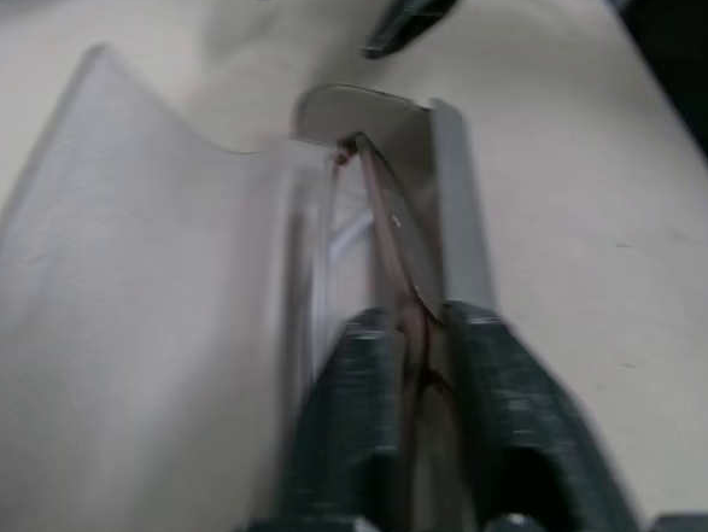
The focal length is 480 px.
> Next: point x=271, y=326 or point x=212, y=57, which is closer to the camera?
point x=271, y=326
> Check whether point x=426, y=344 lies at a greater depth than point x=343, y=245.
No.
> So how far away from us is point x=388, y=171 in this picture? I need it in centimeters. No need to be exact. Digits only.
15
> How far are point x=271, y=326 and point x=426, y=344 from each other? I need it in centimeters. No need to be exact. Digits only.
5
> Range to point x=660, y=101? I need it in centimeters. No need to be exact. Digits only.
23
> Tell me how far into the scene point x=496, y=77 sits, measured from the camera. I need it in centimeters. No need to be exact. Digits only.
21
